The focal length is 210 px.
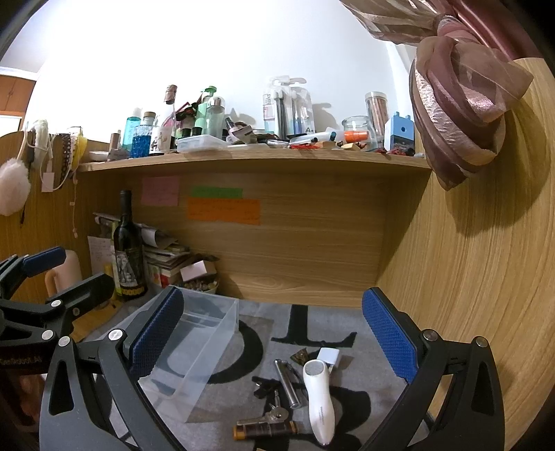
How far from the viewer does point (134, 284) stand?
41.4 cm

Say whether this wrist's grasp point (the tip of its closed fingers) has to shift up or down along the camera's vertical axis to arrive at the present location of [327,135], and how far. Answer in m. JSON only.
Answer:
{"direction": "up", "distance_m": 0.179}

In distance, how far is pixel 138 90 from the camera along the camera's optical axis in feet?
1.814

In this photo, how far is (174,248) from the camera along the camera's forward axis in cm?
53.0

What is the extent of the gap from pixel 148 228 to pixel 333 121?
21.02 inches

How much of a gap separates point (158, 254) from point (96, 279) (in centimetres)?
41.8

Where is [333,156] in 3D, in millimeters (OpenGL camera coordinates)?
(87, 103, -283)

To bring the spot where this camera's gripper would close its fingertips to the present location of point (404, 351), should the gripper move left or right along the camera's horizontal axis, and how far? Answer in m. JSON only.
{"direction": "right", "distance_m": 0.049}

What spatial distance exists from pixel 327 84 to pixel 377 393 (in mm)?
689

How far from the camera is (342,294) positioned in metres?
0.531

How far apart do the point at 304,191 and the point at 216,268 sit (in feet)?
1.025

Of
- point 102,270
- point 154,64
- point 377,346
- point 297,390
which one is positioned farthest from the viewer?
point 154,64

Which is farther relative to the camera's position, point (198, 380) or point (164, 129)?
point (164, 129)

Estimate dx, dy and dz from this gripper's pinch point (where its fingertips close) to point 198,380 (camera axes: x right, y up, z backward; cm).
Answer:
(-9.9, -16.5, -9.4)

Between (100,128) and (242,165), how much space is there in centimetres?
76.6

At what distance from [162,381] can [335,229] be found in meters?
0.484

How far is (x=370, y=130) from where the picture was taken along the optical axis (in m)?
0.354

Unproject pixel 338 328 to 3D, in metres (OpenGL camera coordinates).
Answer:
(0.144, -0.214, -0.418)

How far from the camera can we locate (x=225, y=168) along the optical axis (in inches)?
16.79

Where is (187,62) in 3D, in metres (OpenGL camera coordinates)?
(-0.283, 0.562, -0.513)

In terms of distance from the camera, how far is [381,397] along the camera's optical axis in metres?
0.216

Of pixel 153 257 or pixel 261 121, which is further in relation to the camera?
pixel 261 121

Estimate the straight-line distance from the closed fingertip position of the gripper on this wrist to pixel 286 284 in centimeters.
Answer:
43.7

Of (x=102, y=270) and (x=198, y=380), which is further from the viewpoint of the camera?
(x=102, y=270)

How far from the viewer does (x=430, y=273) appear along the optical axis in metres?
0.256

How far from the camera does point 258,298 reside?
567mm

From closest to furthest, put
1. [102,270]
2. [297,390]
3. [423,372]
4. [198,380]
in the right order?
[423,372]
[198,380]
[297,390]
[102,270]
